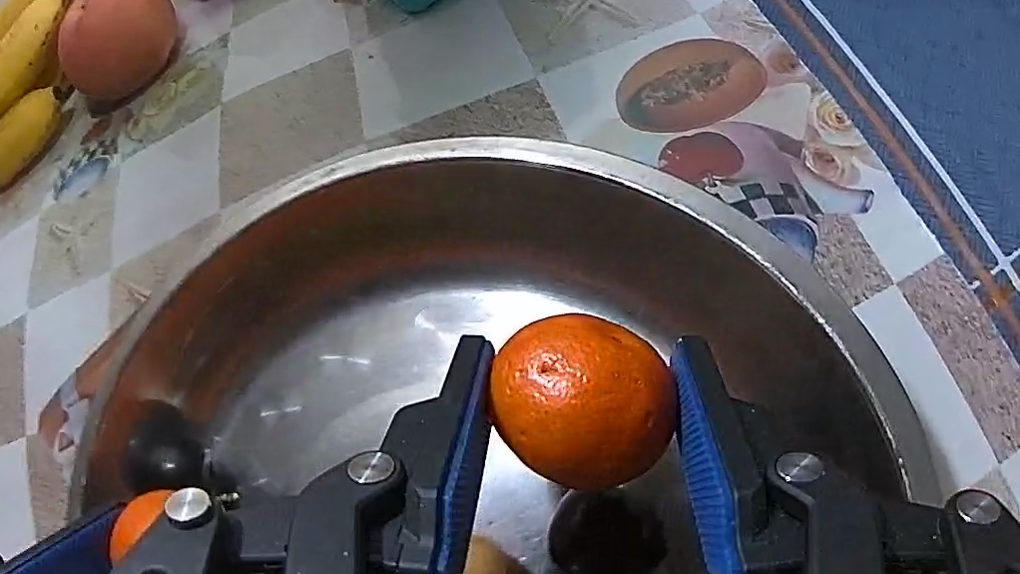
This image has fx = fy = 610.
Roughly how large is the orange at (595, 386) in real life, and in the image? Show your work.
Actual size ~ 3.1 cm
Edges: (522, 460), (643, 339)
Size in pixels = sqrt((643 - 522)**2 + (460 - 339)**2) = 171 px
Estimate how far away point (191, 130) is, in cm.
23.7
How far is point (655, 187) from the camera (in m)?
0.147
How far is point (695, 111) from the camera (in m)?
0.198
